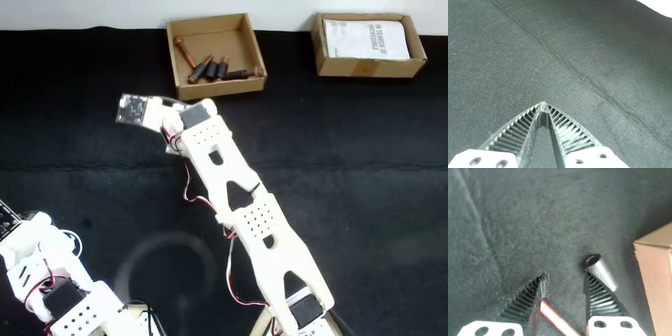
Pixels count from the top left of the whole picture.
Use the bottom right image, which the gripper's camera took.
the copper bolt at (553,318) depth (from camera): 6.1 inches
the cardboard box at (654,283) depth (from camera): 6.6 inches
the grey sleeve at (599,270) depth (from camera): 5.6 inches
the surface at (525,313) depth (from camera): 3.4 inches
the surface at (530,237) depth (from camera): 5.6 inches
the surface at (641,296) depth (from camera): 7.7 inches
